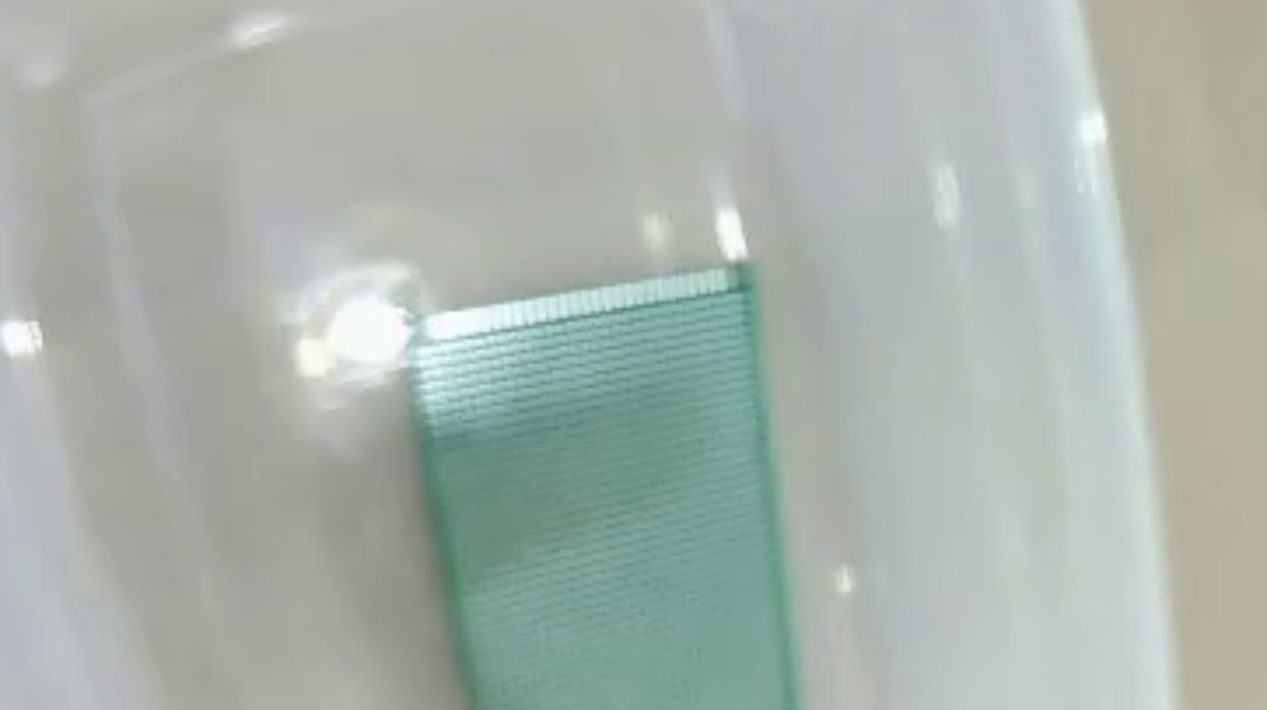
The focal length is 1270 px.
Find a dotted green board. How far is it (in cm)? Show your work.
Position in the image: (589, 421)
Edge pixels: (443, 561), (776, 511)
Size in pixels = √((776 − 443)² + (561 − 511)²) = 337 px
Physical size ≈ 8.1 cm
Distance = focal length × physical size / size in pixels = 1270 × 8.1 / 337 = 30.5 cm
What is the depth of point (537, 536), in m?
0.284
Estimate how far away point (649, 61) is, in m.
0.279
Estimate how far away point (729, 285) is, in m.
0.296
